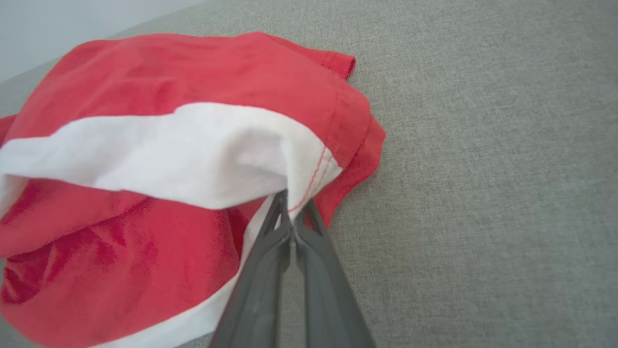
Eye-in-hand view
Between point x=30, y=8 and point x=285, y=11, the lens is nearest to point x=285, y=11.
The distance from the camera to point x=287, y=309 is 115 mm.
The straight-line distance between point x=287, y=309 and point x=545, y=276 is 107 mm.
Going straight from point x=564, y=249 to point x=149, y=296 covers 171 mm.
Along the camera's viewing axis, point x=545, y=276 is 100 mm out.
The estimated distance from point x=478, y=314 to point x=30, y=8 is 728 mm.
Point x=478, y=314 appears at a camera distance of 101 mm.
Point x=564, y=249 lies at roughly 102 mm from the camera.
